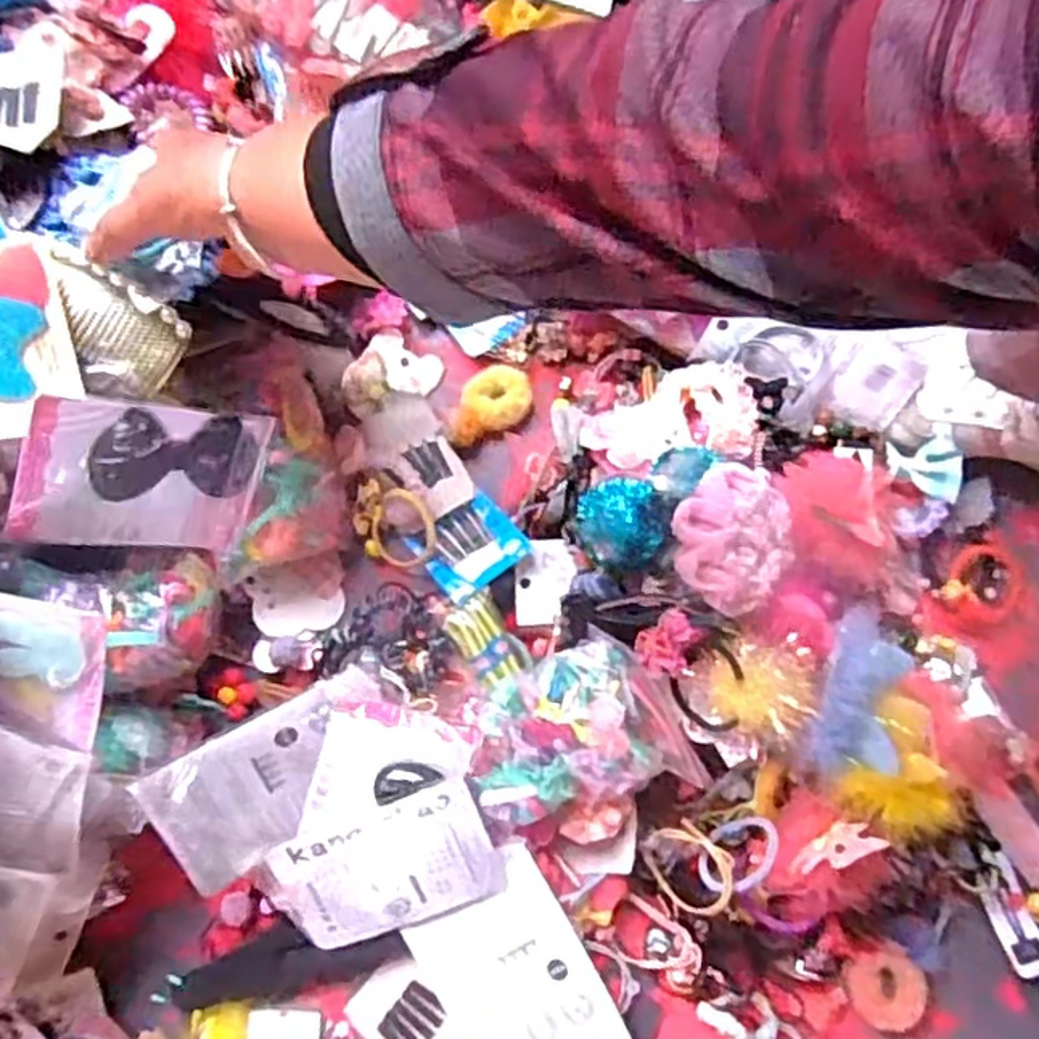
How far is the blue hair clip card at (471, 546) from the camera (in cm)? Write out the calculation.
Endpoints: (430, 578), (511, 519)
True size: about 6.7 cm
Apparent size = sqrt((511 - 430)^2 + (578 - 519)^2) = 100 px
Focal length: about 920 px
Depth = focal length * true size / apparent size = 920 * 6.7 / 100 = 61.6 cm
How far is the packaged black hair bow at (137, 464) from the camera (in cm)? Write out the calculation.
Endpoints: (15, 468), (257, 488)
True size: about 13.5 cm
Apparent size = sqrt((257 - 15)^2 + (488 - 468)^2) = 243 px
Depth = focal length * true size / apparent size = 920 * 13.5 / 243 = 51.1 cm
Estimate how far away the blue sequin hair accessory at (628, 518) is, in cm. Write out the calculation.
Endpoints: (573, 523), (670, 523)
True size: about 6.1 cm
Apparent size = 670 - 573 = 97 px
Depth = focal length * true size / apparent size = 920 * 6.1 / 97 = 57.9 cm
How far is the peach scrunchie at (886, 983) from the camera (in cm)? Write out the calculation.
Endpoints: (886, 943), (886, 1034)
True size: about 5.8 cm
Apparent size = 1034 - 943 = 91 px
Depth = focal length * true size / apparent size = 920 * 5.8 / 91 = 58.6 cm
